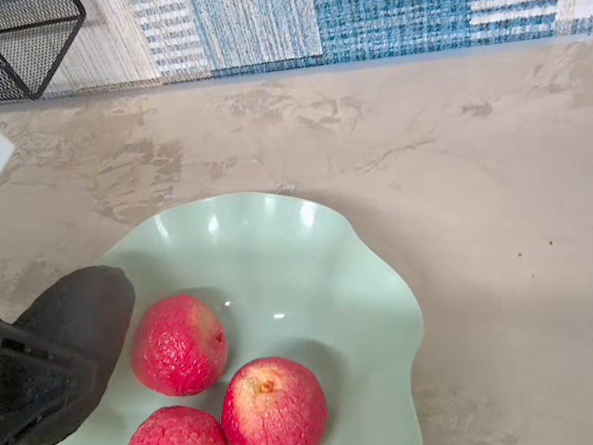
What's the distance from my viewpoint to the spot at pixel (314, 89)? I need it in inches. 18.5 inches
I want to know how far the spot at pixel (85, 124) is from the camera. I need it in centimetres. 54.1 centimetres
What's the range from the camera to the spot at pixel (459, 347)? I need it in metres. 0.288 metres
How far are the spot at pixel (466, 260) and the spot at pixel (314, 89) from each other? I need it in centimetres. 22.7 centimetres
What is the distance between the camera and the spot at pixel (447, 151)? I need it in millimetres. 383 millimetres
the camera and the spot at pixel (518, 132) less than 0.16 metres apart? Nope
